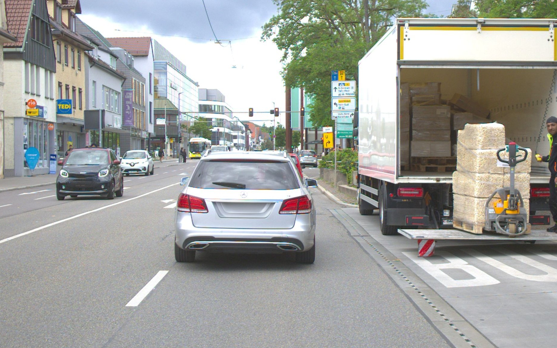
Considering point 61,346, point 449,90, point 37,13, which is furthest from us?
point 37,13

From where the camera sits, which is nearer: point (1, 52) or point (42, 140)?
point (1, 52)

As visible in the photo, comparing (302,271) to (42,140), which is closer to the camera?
(302,271)

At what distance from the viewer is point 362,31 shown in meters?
73.0

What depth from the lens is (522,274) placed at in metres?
12.3

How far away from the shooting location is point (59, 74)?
62242mm

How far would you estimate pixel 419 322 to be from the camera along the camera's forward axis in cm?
914

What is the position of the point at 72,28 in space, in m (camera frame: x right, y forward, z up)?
(-13.31, 66.48, 9.33)

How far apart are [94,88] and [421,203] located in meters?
60.6

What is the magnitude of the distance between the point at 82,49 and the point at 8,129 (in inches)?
802

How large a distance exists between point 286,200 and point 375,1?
55816 mm

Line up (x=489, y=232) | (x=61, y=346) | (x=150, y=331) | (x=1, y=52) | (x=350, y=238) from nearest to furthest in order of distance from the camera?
(x=61, y=346)
(x=150, y=331)
(x=489, y=232)
(x=350, y=238)
(x=1, y=52)

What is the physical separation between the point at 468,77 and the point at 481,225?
29.0ft

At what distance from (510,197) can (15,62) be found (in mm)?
45111

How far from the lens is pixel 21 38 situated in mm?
51244

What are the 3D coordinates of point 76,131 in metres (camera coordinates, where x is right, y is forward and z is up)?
(-13.33, 67.91, 2.82)

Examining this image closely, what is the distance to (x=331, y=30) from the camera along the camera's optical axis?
6530 cm

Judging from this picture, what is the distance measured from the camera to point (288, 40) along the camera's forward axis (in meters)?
67.0

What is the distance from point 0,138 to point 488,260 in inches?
1523

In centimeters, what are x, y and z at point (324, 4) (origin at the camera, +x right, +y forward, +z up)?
(292, 6537, 1069)

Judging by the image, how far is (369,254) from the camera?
597 inches

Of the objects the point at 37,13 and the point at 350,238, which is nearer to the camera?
the point at 350,238

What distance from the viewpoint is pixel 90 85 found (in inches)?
2859
